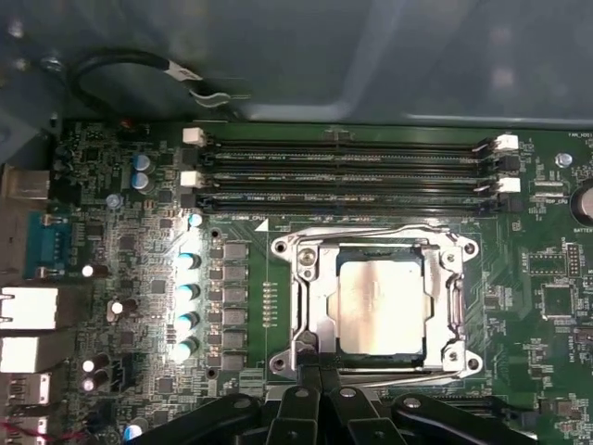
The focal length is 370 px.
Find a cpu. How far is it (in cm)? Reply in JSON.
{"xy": [382, 306], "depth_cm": 17.4}
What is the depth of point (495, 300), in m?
0.184
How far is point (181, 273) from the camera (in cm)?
17.9
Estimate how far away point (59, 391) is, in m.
0.166
